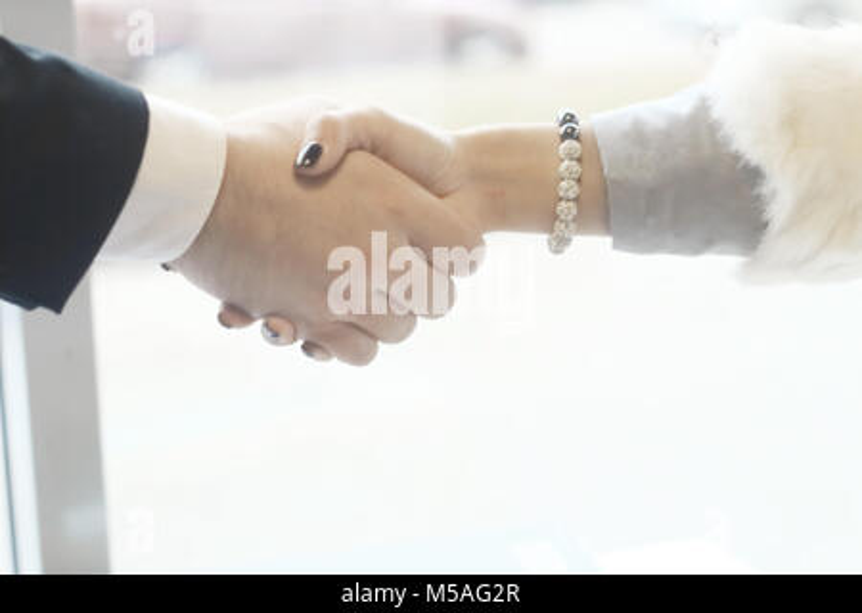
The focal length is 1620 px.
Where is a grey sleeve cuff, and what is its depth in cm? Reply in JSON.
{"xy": [677, 181], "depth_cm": 79.3}
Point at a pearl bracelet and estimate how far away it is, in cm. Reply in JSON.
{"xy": [567, 182], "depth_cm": 80.8}
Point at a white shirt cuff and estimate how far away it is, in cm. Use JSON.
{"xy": [171, 184], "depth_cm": 75.4}
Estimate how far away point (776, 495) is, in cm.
108.4
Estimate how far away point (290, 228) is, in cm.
79.1
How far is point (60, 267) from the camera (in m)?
0.73
